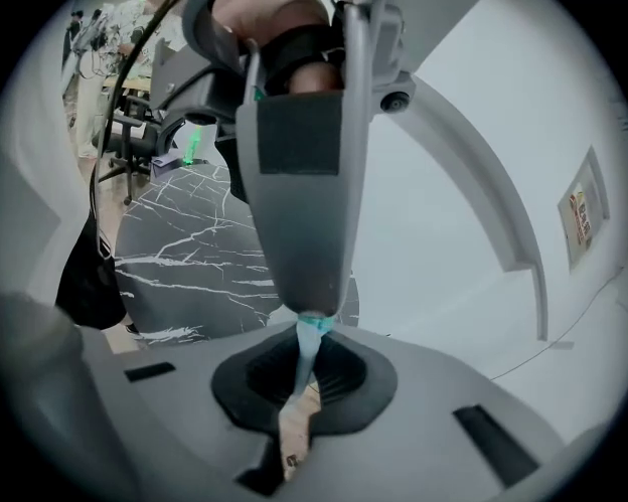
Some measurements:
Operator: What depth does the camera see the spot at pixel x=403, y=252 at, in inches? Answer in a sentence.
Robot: Measured from the camera, the spot at pixel x=403, y=252 is 26.8 in away.
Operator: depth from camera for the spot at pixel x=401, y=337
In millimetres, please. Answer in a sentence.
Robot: The spot at pixel x=401, y=337 lies at roughly 822 mm from the camera.
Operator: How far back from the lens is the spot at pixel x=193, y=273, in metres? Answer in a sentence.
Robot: In camera coordinates, the spot at pixel x=193, y=273 has a depth of 0.255 m.
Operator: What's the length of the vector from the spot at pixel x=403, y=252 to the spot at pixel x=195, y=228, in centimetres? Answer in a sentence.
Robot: The spot at pixel x=403, y=252 and the spot at pixel x=195, y=228 are 81.3 cm apart.
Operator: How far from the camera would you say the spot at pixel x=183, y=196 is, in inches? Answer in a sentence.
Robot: The spot at pixel x=183, y=196 sits 12.8 in from the camera.
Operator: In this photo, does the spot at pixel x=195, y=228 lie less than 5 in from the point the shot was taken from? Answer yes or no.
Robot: No
